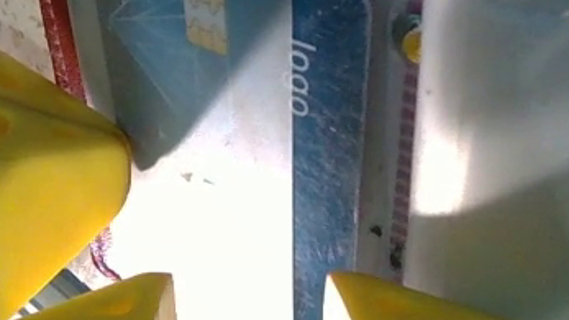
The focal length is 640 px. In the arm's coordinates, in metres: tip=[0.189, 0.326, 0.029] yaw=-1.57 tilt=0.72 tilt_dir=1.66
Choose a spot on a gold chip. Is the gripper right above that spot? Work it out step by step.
Gold chip: at (200, 15)
Going straight down, the gripper lands at: (306, 250)
Error right in the image: about -0.020 m
Error up in the image: about 0.036 m
Image right, in the arm's axes = (cos(yaw), sin(yaw)) = (cos(-1.57), sin(-1.57)) = (0.001, -1.000)
Image up, in the arm's axes = (-sin(yaw), cos(yaw)) = (1.000, 0.001)
Move = error right * image right + error up * image up = -0.020 * (0.001, -1.000) + 0.036 * (1.000, 0.001) = (0.036, 0.020) m
Target = tip + move = (0.189, 0.326) + (0.036, 0.020) = (0.225, 0.346) m
Distance to move = sqrt(0.036^2 + 0.020^2) = 0.041 m
Lined up (within 0.02 m)? 0.041 >= 0.02, so no
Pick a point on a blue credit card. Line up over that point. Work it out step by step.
Blue credit card: at (205, 100)
Going straight down, the gripper lands at: (306, 250)
Error right in the image: about -0.020 m
Error up in the image: about 0.021 m
Image right, in the arm's axes = (cos(yaw), sin(yaw)) = (cos(-1.57), sin(-1.57)) = (0.001, -1.000)
Image up, in the arm's axes = (-sin(yaw), cos(yaw)) = (1.000, 0.001)
Move = error right * image right + error up * image up = -0.020 * (0.001, -1.000) + 0.021 * (1.000, 0.001) = (0.021, 0.020) m
Target = tip + move = (0.189, 0.326) + (0.021, 0.020) = (0.210, 0.346) m
Distance to move = sqrt(0.021^2 + 0.020^2) = 0.029 m
Lined up before moving (within 0.02 m)? 0.029 >= 0.02, so no
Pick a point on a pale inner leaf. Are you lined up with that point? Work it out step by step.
Pale inner leaf: at (566, 141)
Going straight down, the gripper lands at: (306, 250)
Error right in the image: about 0.032 m
Error up in the image: about 0.039 m
Image right, in the arm's axes = (cos(yaw), sin(yaw)) = (cos(-1.57), sin(-1.57)) = (0.001, -1.000)
Image up, in the arm's axes = (-sin(yaw), cos(yaw)) = (1.000, 0.001)
Move = error right * image right + error up * image up = 0.032 * (0.001, -1.000) + 0.039 * (1.000, 0.001) = (0.039, -0.032) m
Target = tip + move = (0.189, 0.326) + (0.039, -0.032) = (0.228, 0.294) m
Distance to move = sqrt(0.039^2 + (-0.032)^2) = 0.050 m
Lined up (within 0.02 m)? 0.050 >= 0.02, so no
